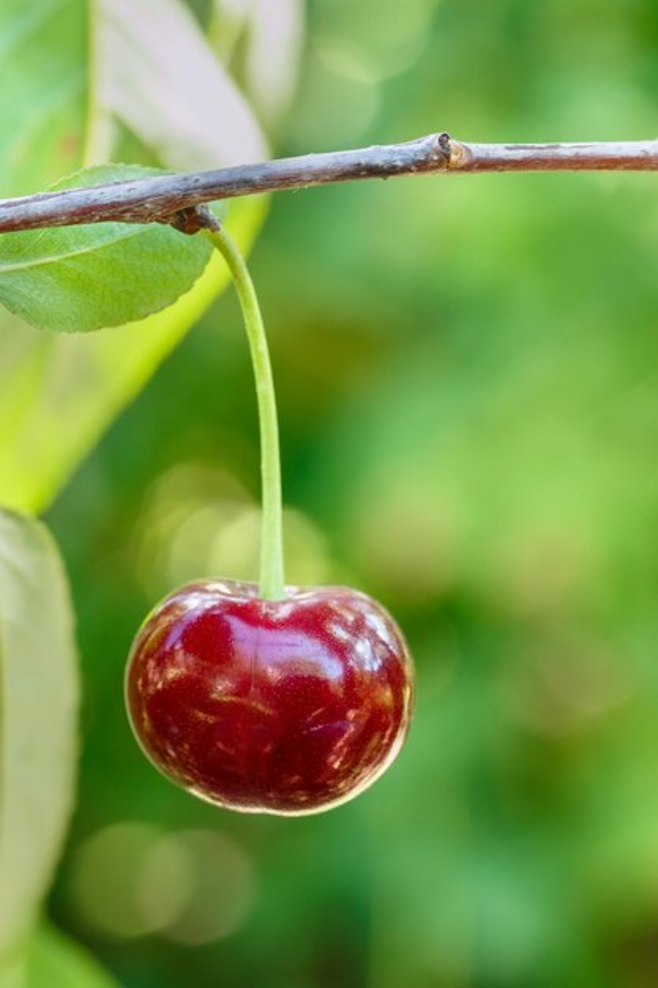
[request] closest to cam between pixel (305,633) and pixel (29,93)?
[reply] pixel (305,633)
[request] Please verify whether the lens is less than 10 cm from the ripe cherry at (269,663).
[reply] no
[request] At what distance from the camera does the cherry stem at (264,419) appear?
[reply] 19.5 cm
